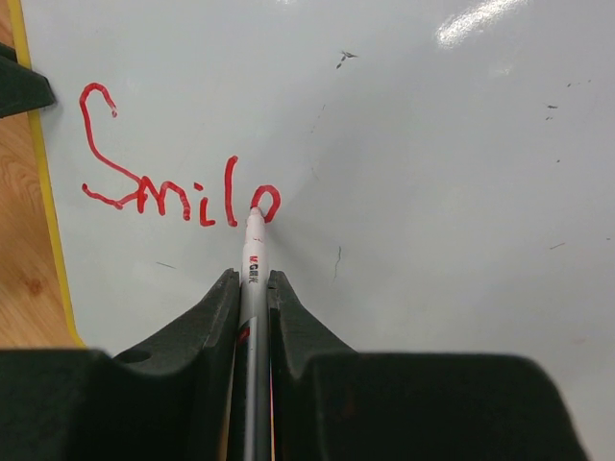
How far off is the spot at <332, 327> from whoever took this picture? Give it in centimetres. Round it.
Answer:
Approx. 22 cm.
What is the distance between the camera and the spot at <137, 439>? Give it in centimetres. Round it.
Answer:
Approx. 5 cm.
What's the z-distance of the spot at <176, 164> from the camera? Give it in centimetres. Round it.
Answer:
Approx. 18 cm.
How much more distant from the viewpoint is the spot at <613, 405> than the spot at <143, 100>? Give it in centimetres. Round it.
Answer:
Approx. 4 cm.
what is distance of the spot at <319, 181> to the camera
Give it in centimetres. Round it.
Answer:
Approx. 17 cm.
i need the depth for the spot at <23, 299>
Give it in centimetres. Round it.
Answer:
Approx. 32 cm.
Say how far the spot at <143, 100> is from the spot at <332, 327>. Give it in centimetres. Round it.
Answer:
Approx. 14 cm.
